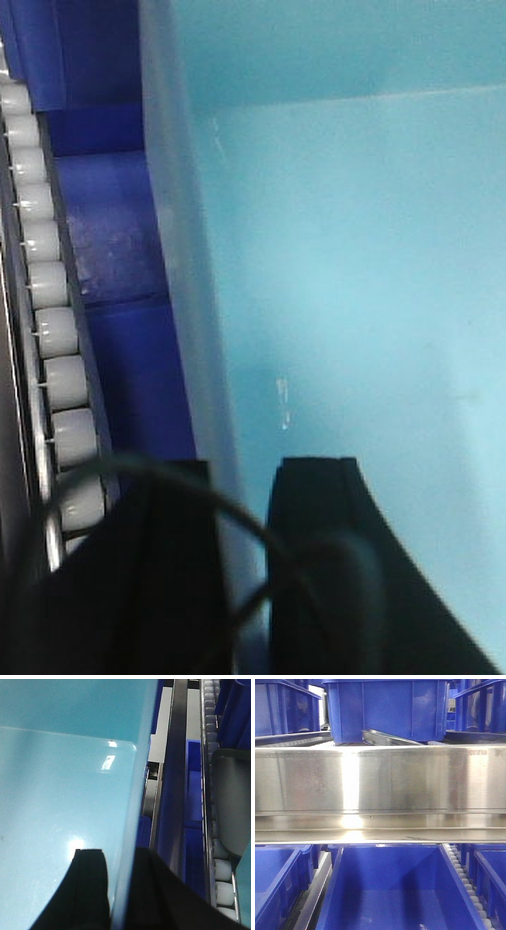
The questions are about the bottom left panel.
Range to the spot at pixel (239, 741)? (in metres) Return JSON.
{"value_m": 0.539}
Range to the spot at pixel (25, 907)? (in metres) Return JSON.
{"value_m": 0.187}
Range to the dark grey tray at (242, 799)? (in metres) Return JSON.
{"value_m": 0.477}
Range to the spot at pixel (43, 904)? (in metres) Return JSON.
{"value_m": 0.189}
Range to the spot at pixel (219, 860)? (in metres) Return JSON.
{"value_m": 0.408}
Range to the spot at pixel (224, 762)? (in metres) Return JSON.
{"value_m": 0.536}
